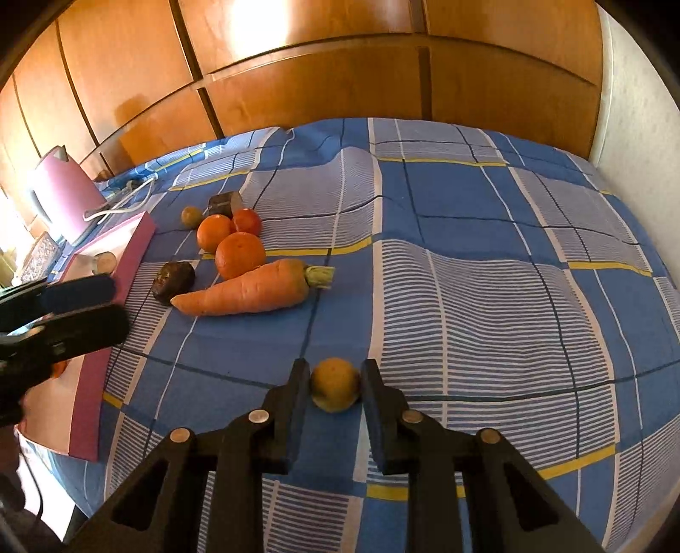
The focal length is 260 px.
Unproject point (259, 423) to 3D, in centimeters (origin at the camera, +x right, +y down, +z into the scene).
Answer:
(-2.4, 4.0, 7.3)

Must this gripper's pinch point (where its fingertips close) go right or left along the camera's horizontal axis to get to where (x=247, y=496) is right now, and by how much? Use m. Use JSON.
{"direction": "left", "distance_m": 0.022}

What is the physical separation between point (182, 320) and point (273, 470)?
15.8cm

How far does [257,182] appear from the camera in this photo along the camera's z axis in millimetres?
292

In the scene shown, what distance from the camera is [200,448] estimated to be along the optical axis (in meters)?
0.064

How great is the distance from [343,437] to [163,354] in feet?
0.471

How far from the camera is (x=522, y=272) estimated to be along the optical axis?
15.8 centimetres

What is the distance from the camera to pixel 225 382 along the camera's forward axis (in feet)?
0.471

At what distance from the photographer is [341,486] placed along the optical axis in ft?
0.330

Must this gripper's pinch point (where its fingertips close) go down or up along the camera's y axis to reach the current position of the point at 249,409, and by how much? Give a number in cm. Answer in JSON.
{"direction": "down", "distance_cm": 2.6}

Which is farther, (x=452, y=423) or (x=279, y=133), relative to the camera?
(x=279, y=133)

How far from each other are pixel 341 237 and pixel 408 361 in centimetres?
11.6

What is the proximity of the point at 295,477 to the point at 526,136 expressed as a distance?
0.576 metres

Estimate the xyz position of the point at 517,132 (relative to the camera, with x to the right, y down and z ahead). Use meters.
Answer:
(0.332, -0.298, 0.317)

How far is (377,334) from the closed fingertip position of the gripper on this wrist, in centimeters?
3.2

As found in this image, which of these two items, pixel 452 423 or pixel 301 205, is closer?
pixel 452 423

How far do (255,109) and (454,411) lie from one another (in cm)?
51.0

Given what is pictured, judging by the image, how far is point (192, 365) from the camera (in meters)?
0.154

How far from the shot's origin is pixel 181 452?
5.6 centimetres

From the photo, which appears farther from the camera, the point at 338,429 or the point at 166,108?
the point at 166,108

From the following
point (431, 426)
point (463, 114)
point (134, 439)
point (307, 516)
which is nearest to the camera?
point (431, 426)

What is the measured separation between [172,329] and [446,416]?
0.643ft

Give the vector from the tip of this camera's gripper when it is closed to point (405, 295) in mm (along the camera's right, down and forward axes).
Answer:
(41, -38, 22)

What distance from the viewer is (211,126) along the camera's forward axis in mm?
392

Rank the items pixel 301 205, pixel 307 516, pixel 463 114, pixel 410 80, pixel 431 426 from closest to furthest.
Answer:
pixel 431 426 → pixel 307 516 → pixel 301 205 → pixel 410 80 → pixel 463 114

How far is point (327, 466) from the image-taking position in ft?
0.355

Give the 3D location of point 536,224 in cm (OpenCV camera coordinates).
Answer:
(18.9, -6.7, 18.4)
